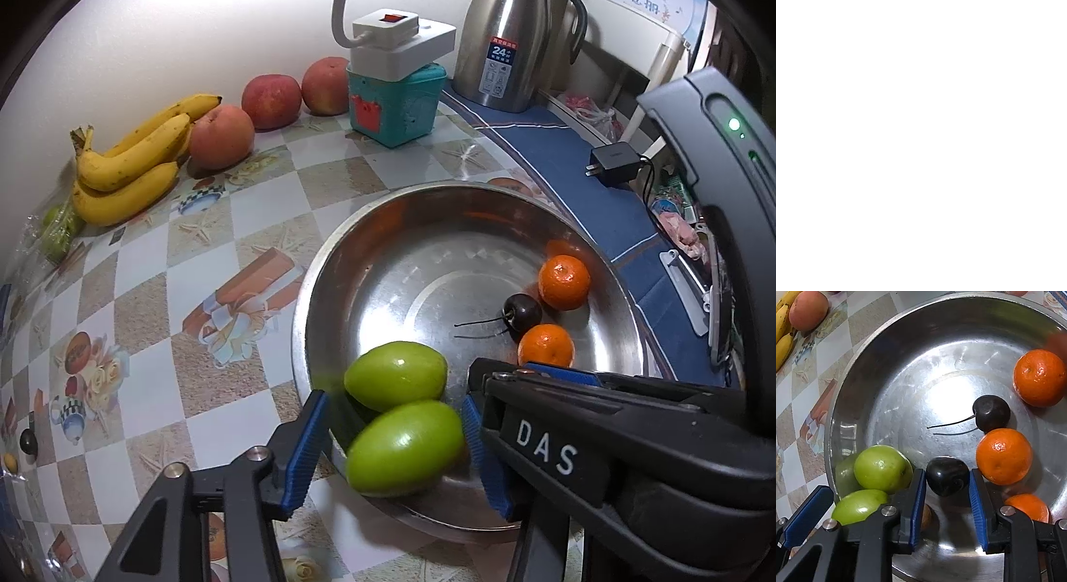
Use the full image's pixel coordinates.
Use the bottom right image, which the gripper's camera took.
Which one is deeper in the image, the surface at (853, 538) or the dark cherry @ (947, 475)? Reply in plain English.
Given the dark cherry @ (947, 475) and the surface at (853, 538), the farther one from the lens is the dark cherry @ (947, 475).

What's the camera depth reading for the mandarin @ (1004, 456)? Measure in cm. Reply in plain English.
The range from the camera to the mandarin @ (1004, 456) is 10.5 cm.

the surface at (951, 546) vs the surface at (822, 336), which is further away
Reply in plain English.
Looking at the surface at (951, 546) and the surface at (822, 336), the one further back is the surface at (822, 336).

What's the distance to the surface at (828, 491) from the camera position? Measure in cm. Reply in plain English.
Relative to the camera, the surface at (828, 491) sits at a depth of 13.6 cm.

Camera distance of the surface at (869, 397)? Measure in cm. Reply in plain English.
From the viewpoint of this photo, the surface at (869, 397) is 17.5 cm away.

Estimate the camera's range to the surface at (785, 483). Measure in cm. Reply in plain English.
The surface at (785, 483) appears at a camera distance of 24.2 cm.

The surface at (944, 350) is how far from the camera? Measure in cm. Reply in plain English.
The camera's distance to the surface at (944, 350) comes out to 15.8 cm.

What's the straight distance from the surface at (822, 336) over to the mandarin @ (1004, 456)? Measure in cm. Reply in plain English.
As the crow flies, the surface at (822, 336) to the mandarin @ (1004, 456) is 29.0 cm.

